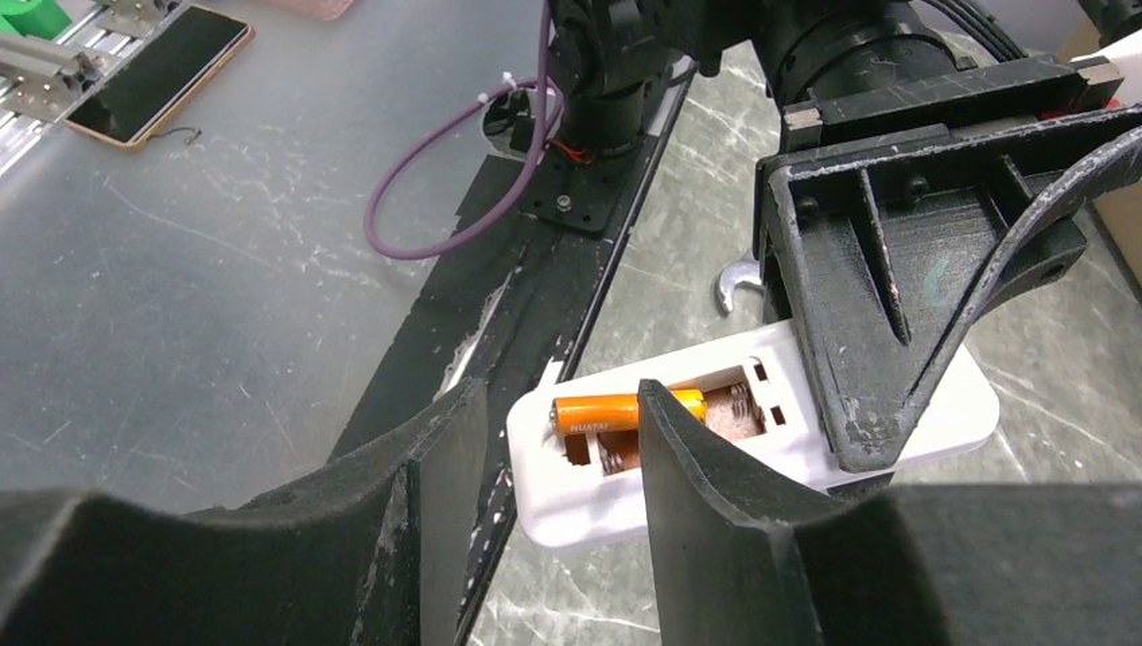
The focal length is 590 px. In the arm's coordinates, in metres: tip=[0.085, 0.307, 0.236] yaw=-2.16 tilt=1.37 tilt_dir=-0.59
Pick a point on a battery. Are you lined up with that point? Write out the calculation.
Battery: pixel (613, 411)
Spot straight below the gripper: (560, 410)
Error right in the image ≈ 0.014 m
Error up in the image ≈ -0.001 m
Image right, in the arm's axes = (cos(yaw), sin(yaw)) = (cos(-2.16), sin(-2.16)) = (-0.556, -0.831)
Image up, in the arm's axes = (-sin(yaw), cos(yaw)) = (0.831, -0.556)
Move = error right * image right + error up * image up = 0.014 * (-0.556, -0.831) + (-0.001) * (0.831, -0.556) = (-0.009, -0.011) m
New position = tip + move = (0.085, 0.307) + (-0.009, -0.011) = (0.076, 0.296) m
Distance to move = sqrt((-0.009)^2 + (-0.011)^2) = 0.014 m
Lined up (within 0.02 m)? 0.014 < 0.02, so yes
